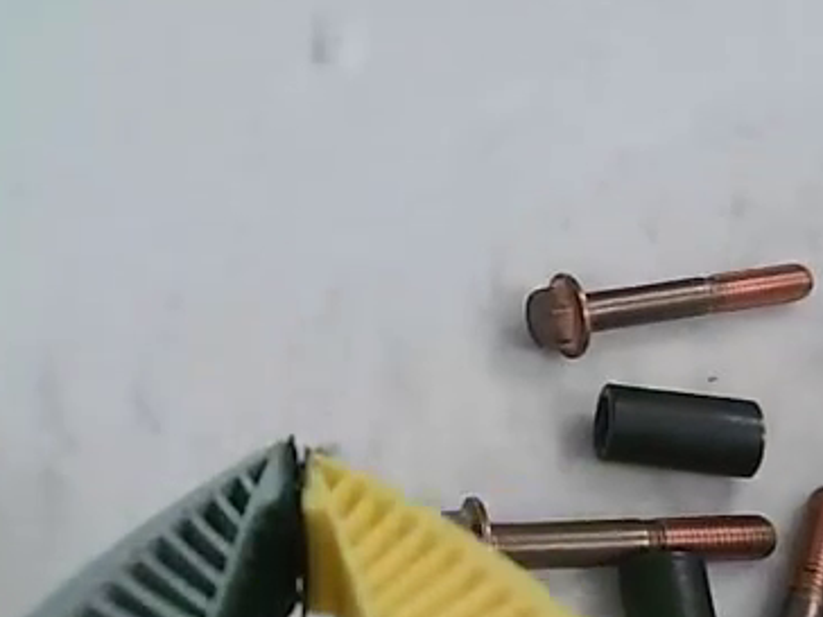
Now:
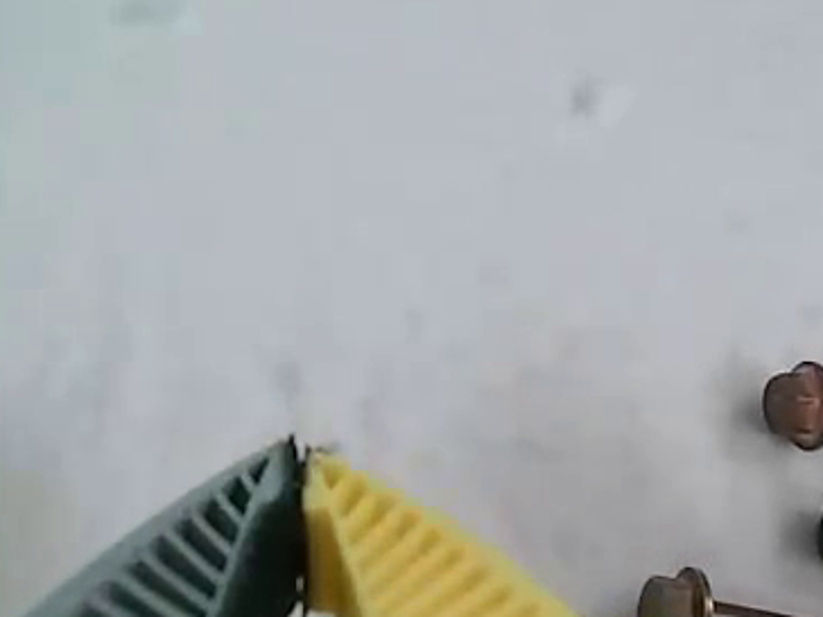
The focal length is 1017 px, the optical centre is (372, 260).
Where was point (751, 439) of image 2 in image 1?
[521, 357]
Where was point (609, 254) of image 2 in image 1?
[369, 202]
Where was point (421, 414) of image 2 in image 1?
[203, 401]
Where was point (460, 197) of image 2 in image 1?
[215, 173]
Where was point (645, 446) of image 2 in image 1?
[424, 386]
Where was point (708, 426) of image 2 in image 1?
[481, 353]
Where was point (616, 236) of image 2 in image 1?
[374, 183]
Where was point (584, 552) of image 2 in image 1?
hidden
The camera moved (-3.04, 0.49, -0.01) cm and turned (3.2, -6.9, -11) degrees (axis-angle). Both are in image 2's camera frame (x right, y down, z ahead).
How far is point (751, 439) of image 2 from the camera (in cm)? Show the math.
In image 1: (521, 357)
Lens distortion: small
Without the rotation = (521, 357) rotated by (-3.2, 6.9, 11) degrees = (622, 457)
Parallax in x = 622 - 751 = -129 px
Pixels from centre = 622 - 372 = 250 px
Depth = (focal length * move right - pixels from centre * move ahead) / parallax = (1017 * (-3.04) - 250 * (-0.01)) / (-129) = (-3091.68 - (-2.5)) / (-129) = -3089.18 / (-129) = 23.9 cm
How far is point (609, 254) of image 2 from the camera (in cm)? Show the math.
In image 1: (369, 202)
Lens distortion: small
Without the rotation = (369, 202) rotated by (-3.2, 6.9, 11) degrees = (497, 271)
Parallax in x = 497 - 609 = -112 px
Pixels from centre = 497 - 372 = 125 px
Depth = (focal length * move right - pixels from centre * move ahead) / parallax = (1017 * (-3.04) - 125 * (-0.01)) / (-112) = (-3091.68 - (-1.25)) / (-112) = -3090.43 / (-112) = 27.6 cm
